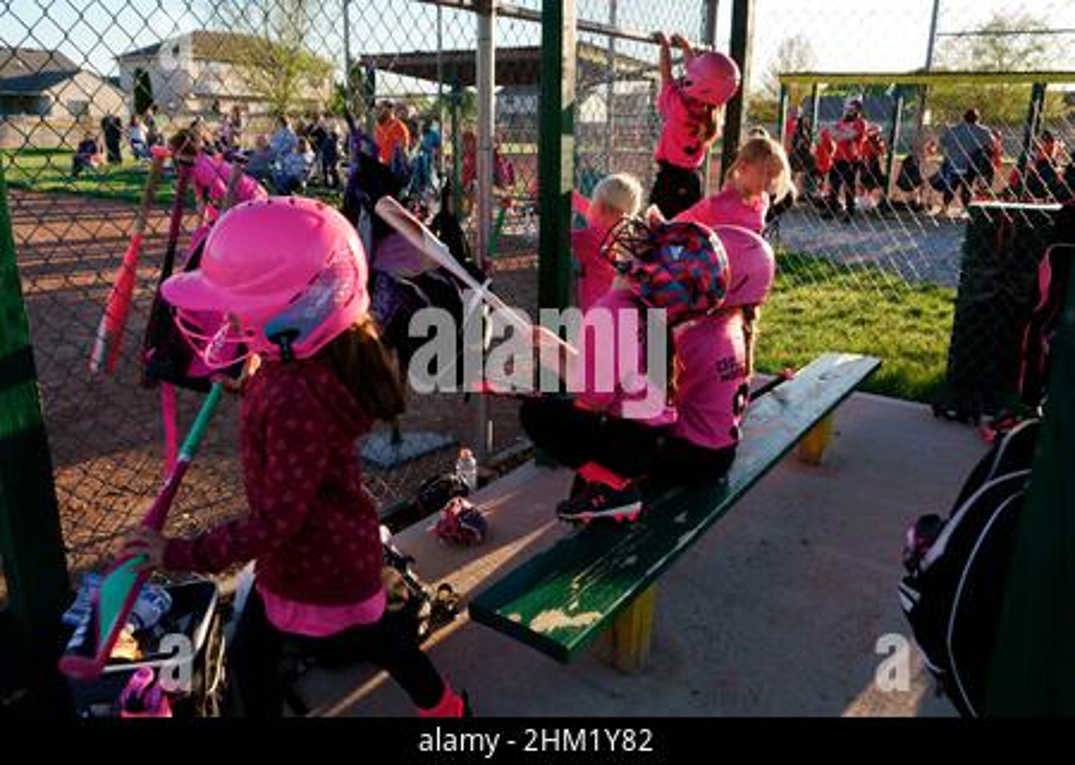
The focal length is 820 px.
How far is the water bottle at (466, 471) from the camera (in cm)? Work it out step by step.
Edge pixels: (468, 447), (468, 490)
Real span: about 20.8 cm
Span in pixels = 490 - 447 = 43 px
Depth = focal length * real span / span in pixels = 820 * 20.8 / 43 = 396.7 cm
